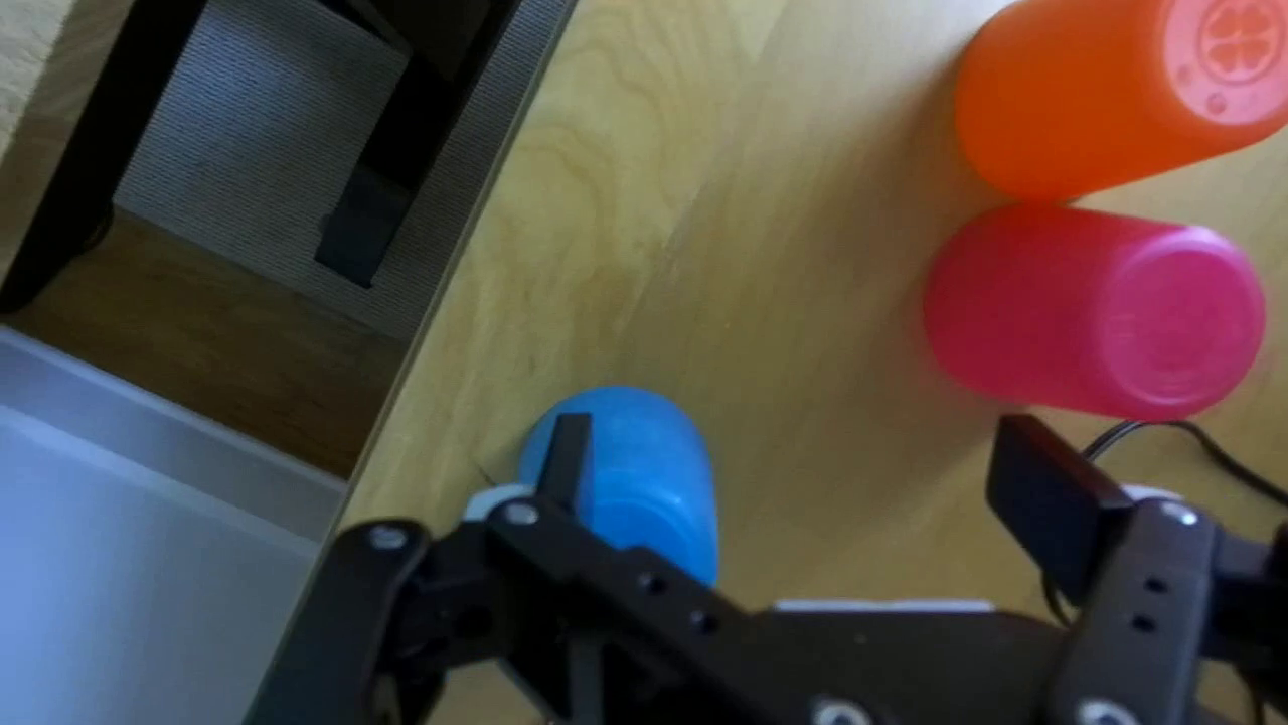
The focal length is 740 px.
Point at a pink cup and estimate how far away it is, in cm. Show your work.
Position in the image: (1098, 308)
Opposite edges: (1080, 410), (1108, 215)
Apparent size = sqrt((1108 - 1080)^2 + (410 - 215)^2) = 197 px
True size: about 5.9 cm
Distance = focal length * true size / apparent size = 740 * 5.9 / 197 = 22.2 cm
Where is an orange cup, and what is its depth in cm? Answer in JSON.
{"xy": [1115, 89], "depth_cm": 20.0}
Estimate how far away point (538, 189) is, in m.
0.270
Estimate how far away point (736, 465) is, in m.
0.291
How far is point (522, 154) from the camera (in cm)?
26.8
